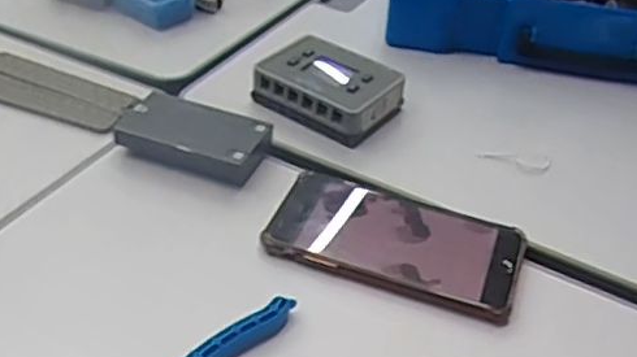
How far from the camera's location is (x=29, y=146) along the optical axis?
53.6 cm

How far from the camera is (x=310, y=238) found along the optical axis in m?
0.462

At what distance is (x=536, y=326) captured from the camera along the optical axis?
437 mm

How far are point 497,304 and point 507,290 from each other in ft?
0.056

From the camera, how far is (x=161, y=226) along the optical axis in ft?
1.564

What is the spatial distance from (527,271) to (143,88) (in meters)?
0.334

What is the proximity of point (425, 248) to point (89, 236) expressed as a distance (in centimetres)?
21.5

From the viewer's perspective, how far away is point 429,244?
0.462 m

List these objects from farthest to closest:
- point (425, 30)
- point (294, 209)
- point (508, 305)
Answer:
point (425, 30) → point (294, 209) → point (508, 305)

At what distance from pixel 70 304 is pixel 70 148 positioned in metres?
0.142

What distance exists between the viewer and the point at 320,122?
0.556m

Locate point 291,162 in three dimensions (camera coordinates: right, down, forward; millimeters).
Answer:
(-19, -11, 532)

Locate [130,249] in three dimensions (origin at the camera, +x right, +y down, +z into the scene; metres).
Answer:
(-0.119, 0.045, 0.463)

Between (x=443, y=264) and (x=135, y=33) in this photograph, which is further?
(x=135, y=33)

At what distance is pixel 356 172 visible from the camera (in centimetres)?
52.7

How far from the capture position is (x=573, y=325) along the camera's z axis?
0.445 m

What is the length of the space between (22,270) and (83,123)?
0.152 m

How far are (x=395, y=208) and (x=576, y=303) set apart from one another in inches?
5.02

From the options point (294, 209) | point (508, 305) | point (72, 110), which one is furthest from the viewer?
point (72, 110)

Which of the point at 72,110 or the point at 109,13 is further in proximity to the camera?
the point at 109,13

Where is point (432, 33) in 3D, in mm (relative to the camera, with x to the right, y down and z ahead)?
(102, -131, 653)

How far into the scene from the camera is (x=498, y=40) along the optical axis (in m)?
0.646

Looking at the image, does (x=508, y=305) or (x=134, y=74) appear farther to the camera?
(x=134, y=74)
